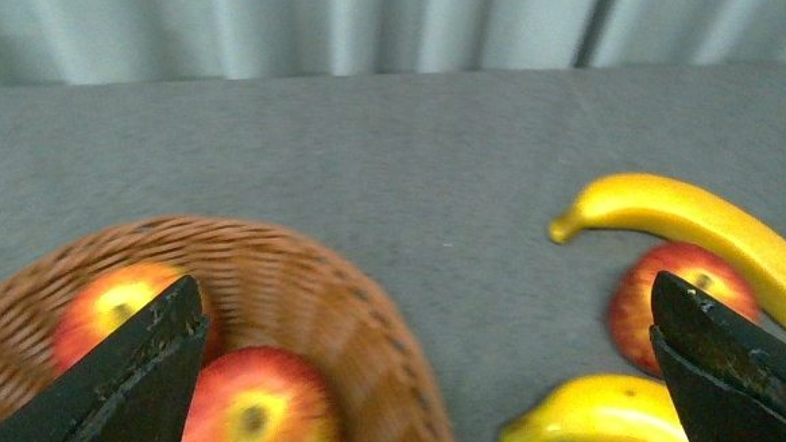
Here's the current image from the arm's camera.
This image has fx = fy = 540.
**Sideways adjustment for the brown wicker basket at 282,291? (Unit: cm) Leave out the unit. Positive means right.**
-5.5

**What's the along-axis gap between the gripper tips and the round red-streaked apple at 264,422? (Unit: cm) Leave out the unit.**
5.9

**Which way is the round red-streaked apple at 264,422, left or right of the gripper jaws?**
left

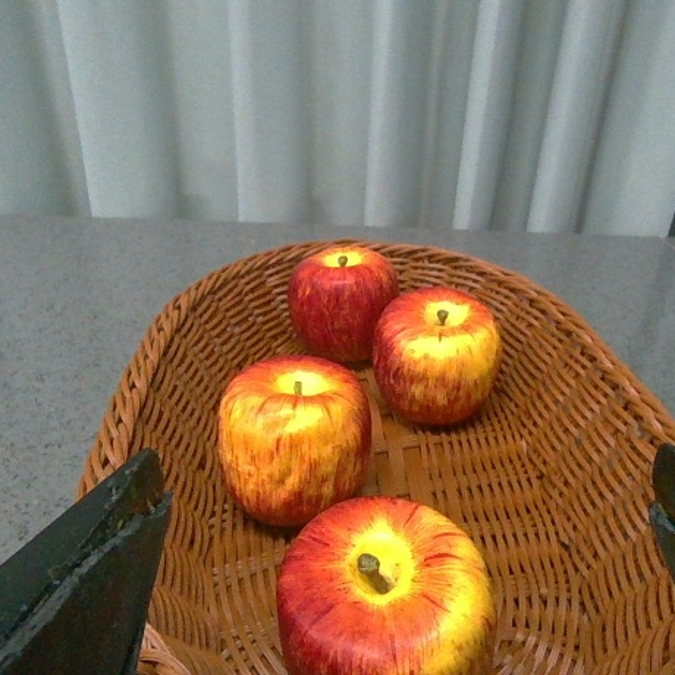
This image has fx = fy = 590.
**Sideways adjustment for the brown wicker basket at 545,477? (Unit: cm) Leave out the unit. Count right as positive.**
9.2

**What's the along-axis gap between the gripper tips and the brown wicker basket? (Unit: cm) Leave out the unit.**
14.1

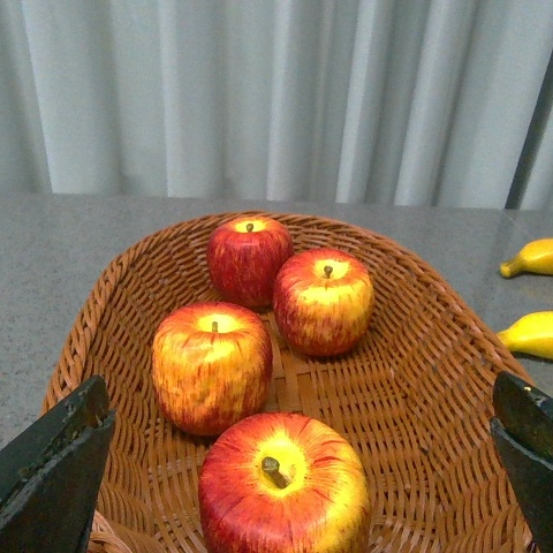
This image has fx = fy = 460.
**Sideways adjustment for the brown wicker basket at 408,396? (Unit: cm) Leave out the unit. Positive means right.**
9.3

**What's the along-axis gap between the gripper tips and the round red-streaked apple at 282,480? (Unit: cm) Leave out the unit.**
3.4

